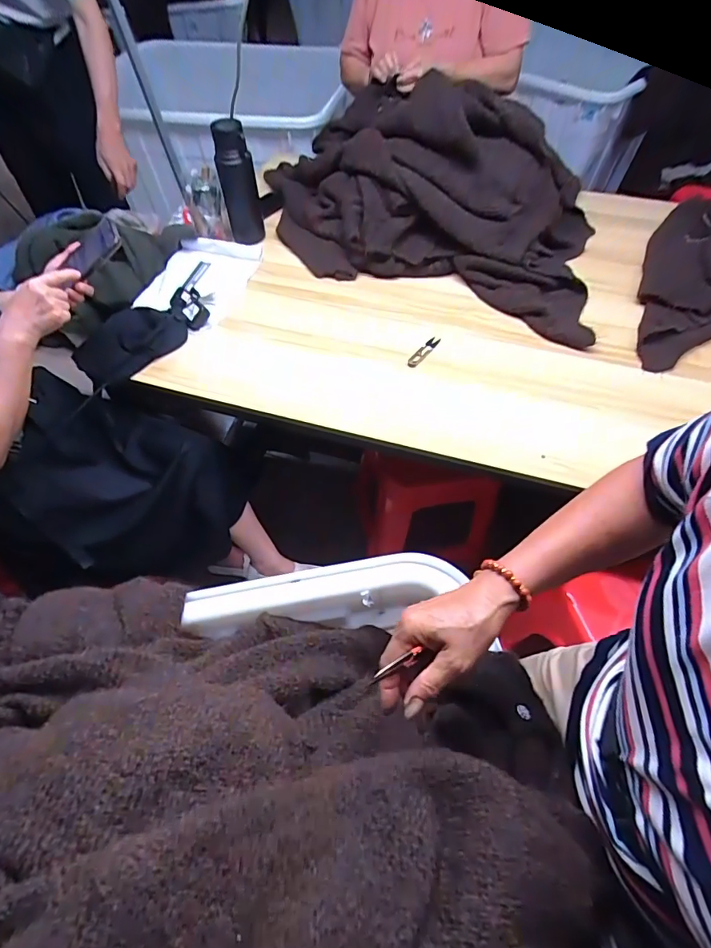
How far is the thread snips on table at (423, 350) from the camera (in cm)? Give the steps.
Edge pixels: (408, 367), (438, 338)
Physical size: about 8.4 cm
Apparent size = sqrt((438 - 408)^2 + (367 - 338)^2) = 42 px
Focal length: about 460 px
Depth = focal length * physical size / apparent size = 460 * 8.4 / 42 = 92.0 cm
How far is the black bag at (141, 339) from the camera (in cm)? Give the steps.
Edge pixels: (79, 369), (199, 295)
Physical size: about 28.2 cm
Apparent size = sqrt((199 - 79)^2 + (369 - 295)^2) = 141 px
Depth = focal length * physical size / apparent size = 460 * 28.2 / 141 = 92.0 cm
